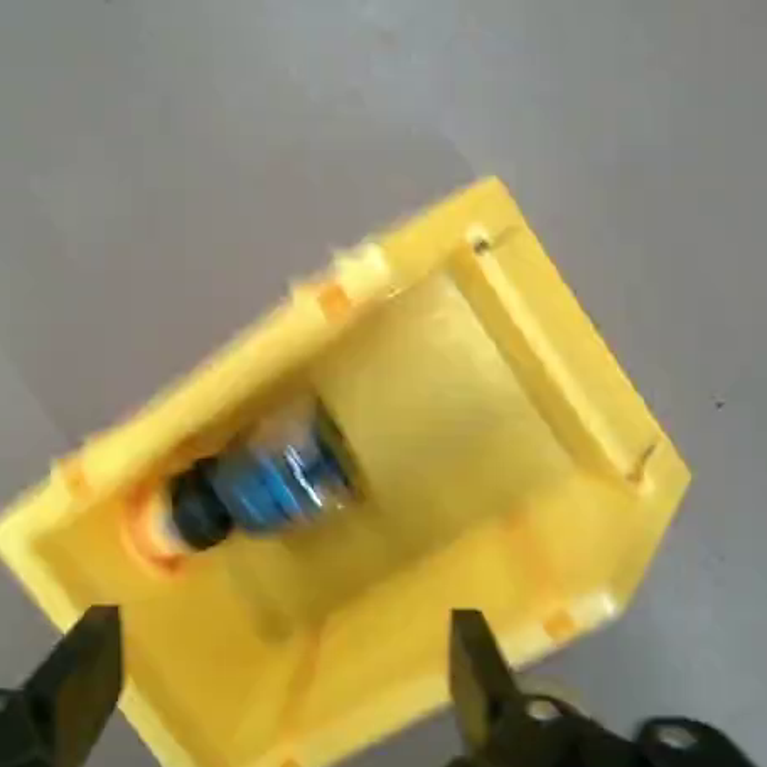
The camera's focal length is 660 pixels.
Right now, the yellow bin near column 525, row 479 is 10.9cm from the gripper tips.
